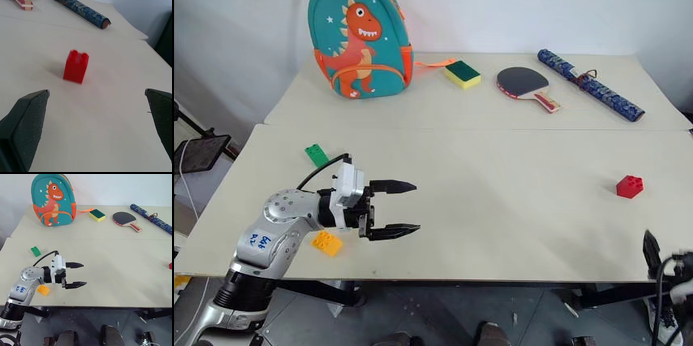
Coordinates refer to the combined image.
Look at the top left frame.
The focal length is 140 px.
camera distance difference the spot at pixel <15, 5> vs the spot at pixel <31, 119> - 0.344 m
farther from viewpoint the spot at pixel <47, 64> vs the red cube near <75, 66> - the spot at pixel <47, 64>
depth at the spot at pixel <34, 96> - 0.082 m
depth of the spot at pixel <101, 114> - 0.184 m
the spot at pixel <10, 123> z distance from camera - 0.061 m
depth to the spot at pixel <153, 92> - 0.091 m
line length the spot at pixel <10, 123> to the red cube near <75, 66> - 0.158 m
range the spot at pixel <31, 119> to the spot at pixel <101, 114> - 0.122 m
